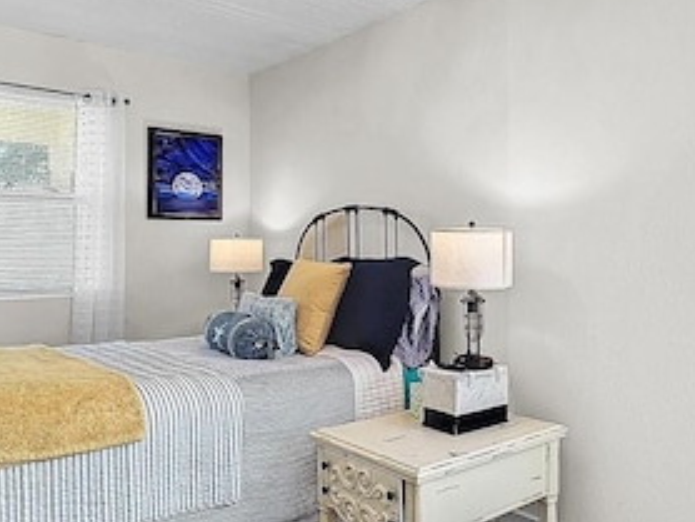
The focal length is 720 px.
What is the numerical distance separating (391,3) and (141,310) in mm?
2540

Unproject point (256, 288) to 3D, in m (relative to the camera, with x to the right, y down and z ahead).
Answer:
(-0.57, 0.18, 5.05)

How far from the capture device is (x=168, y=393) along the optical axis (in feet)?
8.58

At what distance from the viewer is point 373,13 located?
380 centimetres

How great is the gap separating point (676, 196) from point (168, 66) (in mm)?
3546

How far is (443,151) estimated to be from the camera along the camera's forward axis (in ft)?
11.3

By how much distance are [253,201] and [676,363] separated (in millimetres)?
3377

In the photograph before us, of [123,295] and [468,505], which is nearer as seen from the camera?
[468,505]

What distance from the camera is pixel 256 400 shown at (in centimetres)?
276

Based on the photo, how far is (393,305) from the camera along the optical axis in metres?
3.30

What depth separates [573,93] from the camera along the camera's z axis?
9.12 feet

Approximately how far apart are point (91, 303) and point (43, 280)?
28 centimetres

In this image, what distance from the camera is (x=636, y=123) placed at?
2.55m

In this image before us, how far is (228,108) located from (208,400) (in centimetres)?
293

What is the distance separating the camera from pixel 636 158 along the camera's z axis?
255 centimetres

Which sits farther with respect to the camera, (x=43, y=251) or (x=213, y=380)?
(x=43, y=251)

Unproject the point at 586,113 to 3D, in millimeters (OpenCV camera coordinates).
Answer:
(954, -585, 2727)

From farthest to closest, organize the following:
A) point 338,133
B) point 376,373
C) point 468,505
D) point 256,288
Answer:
point 256,288 → point 338,133 → point 376,373 → point 468,505

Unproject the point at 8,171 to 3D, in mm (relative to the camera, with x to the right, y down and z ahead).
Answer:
(-1864, -517, 4450)

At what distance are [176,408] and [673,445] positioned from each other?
1743 millimetres

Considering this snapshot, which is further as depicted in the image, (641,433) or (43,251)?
(43,251)

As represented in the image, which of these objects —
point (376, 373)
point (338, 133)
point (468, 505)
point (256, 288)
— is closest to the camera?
point (468, 505)

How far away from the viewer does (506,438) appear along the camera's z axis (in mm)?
2554
